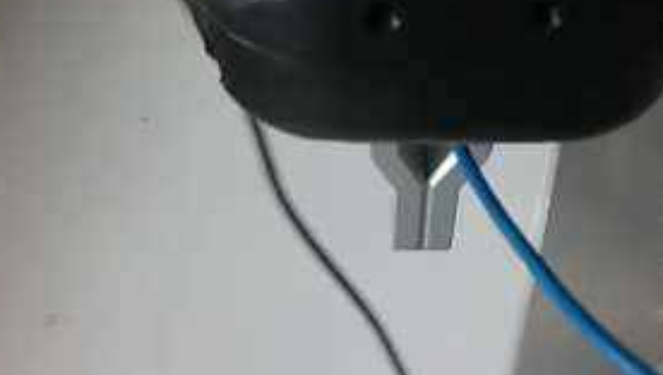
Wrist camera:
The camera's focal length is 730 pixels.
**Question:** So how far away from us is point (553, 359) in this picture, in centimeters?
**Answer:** 26.9

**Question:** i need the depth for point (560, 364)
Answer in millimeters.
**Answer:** 267

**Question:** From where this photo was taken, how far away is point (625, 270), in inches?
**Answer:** 10.8

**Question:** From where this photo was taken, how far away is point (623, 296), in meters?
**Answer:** 0.271

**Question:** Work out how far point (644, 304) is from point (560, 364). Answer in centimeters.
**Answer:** 3.9

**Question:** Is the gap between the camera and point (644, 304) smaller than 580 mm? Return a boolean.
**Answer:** True

